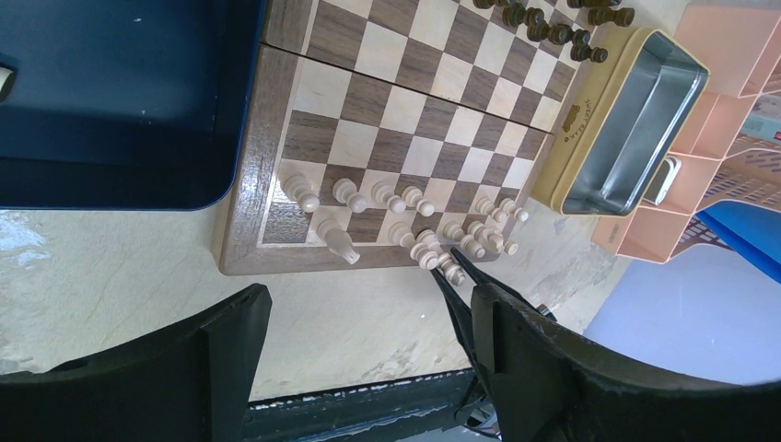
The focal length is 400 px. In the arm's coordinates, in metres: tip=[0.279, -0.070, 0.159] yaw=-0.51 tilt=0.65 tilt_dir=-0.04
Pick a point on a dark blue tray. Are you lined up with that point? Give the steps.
Dark blue tray: at (122, 110)
Where the gripper would land if lowered straight down: (265, 176)
Offset right in the picture: about -0.059 m
Offset up in the picture: about 0.044 m
Picture right, in the arm's axes = (cos(yaw), sin(yaw)) = (cos(-0.51), sin(-0.51)) = (0.873, -0.488)
Picture up, in the arm's axes = (-sin(yaw), cos(yaw)) = (0.488, 0.873)
Move = offset right * picture right + offset up * picture up = -0.059 * (0.873, -0.488) + 0.044 * (0.488, 0.873) = (-0.030, 0.067) m
Target = tip + move = (0.279, -0.070) + (-0.030, 0.067) = (0.249, -0.003) m
Distance to move = sqrt((-0.030)^2 + 0.067^2) = 0.073 m
Lined up (within 0.02 m)? 0.073 >= 0.02, so no
